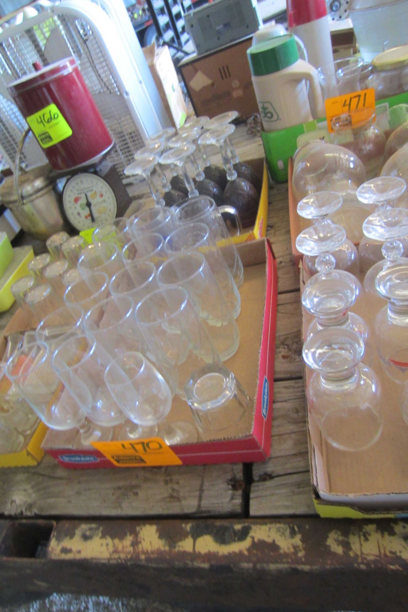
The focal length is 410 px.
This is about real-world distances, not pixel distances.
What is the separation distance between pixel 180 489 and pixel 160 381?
16 centimetres

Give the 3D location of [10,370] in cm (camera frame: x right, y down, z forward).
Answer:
(-32, 11, 66)

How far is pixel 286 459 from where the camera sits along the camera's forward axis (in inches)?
22.5

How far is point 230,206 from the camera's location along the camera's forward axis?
979 millimetres

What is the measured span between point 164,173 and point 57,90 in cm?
36

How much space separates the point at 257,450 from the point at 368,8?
128 centimetres

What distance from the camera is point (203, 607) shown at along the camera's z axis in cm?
60

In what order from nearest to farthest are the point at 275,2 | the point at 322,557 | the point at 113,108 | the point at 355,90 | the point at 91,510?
the point at 322,557
the point at 91,510
the point at 355,90
the point at 113,108
the point at 275,2

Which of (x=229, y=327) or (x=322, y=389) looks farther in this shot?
(x=229, y=327)

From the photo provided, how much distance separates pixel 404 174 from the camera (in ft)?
2.47

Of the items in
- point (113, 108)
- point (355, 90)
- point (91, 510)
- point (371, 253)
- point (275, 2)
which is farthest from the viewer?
point (275, 2)

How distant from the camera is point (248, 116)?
1.58m

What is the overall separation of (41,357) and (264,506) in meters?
0.41

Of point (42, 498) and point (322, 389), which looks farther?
point (42, 498)

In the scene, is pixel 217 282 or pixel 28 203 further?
pixel 28 203

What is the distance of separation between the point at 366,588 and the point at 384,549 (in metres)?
0.06

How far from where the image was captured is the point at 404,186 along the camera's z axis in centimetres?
67

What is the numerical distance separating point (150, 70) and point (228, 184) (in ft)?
2.80

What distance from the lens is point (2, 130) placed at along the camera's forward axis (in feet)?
4.47

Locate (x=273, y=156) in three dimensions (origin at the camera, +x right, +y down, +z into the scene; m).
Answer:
(0.19, -0.41, 1.11)

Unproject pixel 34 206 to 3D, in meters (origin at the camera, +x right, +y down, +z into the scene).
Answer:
(-0.51, -0.30, 1.22)

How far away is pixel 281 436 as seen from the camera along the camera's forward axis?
60cm

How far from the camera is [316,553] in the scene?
473 millimetres
